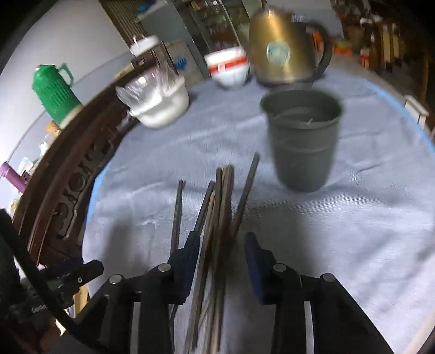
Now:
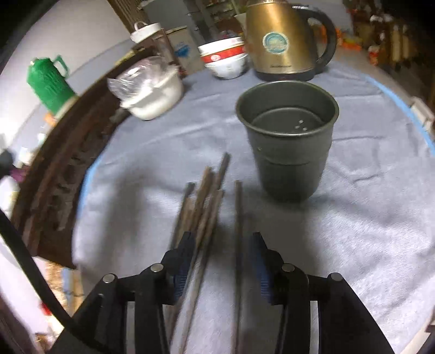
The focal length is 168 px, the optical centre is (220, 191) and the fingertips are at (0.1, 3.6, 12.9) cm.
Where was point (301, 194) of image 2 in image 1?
[313, 184]
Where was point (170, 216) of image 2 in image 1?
[191, 215]
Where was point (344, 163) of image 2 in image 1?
[348, 157]
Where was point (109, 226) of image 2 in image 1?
[120, 230]
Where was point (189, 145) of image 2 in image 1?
[201, 149]
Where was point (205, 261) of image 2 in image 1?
[221, 257]
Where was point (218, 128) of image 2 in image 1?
[229, 133]
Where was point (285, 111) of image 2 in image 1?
[297, 112]
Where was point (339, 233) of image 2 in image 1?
[352, 215]
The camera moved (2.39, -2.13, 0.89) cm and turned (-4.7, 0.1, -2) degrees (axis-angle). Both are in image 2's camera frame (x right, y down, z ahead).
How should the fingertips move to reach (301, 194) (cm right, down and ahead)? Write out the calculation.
Match in image 1: (313, 184)
Lens distortion: significant, but it mostly cancels in the depth
Corrected for the turn = (313, 184) rotated by (4.7, -0.1, 2) degrees = (314, 173)
Disparity in y = 173 - 194 = -21 px
Pixels from centre = 173 - 191 = -18 px
Depth = (focal length · move down - pixels from centre · move ahead) / disparity = (168 · (-2.13) - (-18) · 0.89) / (-21) = (-357.84 - (-16.02)) / (-21) = -341.82 / (-21) = 16.3 cm
Right of the camera ≈ 8.6 cm
Down from the camera ≈ 0.3 cm
From the fingertips = (right, down, depth) - fingertips = (8.6, 0.3, 16.3) - (0.1, 3.6, 12.9) = (8.5, -3.3, 3.4) cm
Between the fingers? no
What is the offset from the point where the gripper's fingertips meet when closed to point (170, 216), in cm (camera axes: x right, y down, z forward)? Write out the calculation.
Match in image 1: (191, 215)
Lens distortion: too large to triangulate
Depth by eye ≈ 21.6 cm
Right of the camera ≈ -6.6 cm
Down from the camera ≈ 3.3 cm
From the fingertips = (right, down, depth) - fingertips = (-6.6, 3.3, 21.6) - (0.1, 3.6, 12.9) = (-6.7, -0.3, 8.7) cm
Between the fingers? no
